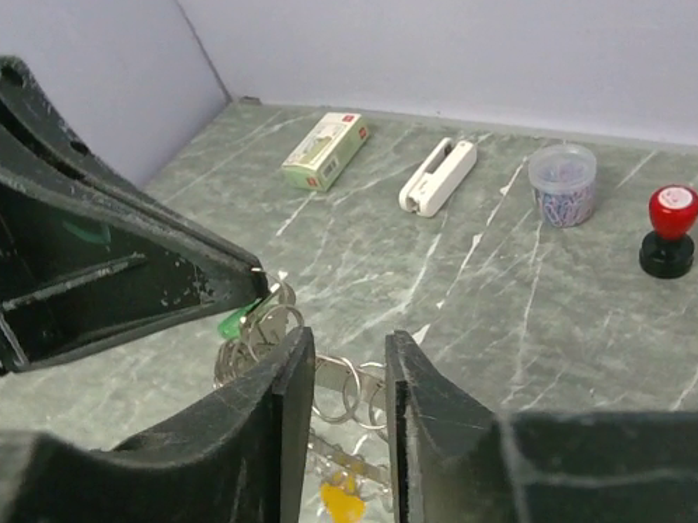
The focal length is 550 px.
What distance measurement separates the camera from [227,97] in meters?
0.93

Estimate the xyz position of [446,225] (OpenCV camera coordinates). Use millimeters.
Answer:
(101, -38, 569)

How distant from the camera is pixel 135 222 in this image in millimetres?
174

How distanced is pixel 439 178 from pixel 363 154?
14.6cm

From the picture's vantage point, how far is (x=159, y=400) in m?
0.53

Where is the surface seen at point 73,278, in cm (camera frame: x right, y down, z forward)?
(-8.9, 0.6, 18.2)

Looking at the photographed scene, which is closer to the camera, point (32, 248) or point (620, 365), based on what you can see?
point (32, 248)

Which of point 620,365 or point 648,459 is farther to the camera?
point 620,365

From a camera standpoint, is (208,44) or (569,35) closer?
(569,35)

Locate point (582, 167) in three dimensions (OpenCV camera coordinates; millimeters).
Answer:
(211, -85, 490)

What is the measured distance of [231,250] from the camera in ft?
0.60

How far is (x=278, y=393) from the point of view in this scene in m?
0.10

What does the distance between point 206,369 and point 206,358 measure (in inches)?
0.54

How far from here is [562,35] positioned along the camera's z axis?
21.62 inches

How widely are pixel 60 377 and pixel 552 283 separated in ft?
1.69

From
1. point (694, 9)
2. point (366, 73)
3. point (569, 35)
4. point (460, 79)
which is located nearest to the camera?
point (694, 9)

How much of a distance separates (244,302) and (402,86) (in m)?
0.60

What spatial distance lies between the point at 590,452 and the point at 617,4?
0.58 metres

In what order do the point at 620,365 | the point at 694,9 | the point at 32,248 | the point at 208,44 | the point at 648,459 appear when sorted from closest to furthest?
the point at 648,459
the point at 32,248
the point at 620,365
the point at 694,9
the point at 208,44

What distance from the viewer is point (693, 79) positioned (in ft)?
1.67

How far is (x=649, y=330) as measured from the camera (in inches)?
16.67

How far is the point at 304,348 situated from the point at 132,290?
0.08 metres

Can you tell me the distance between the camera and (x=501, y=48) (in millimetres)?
597
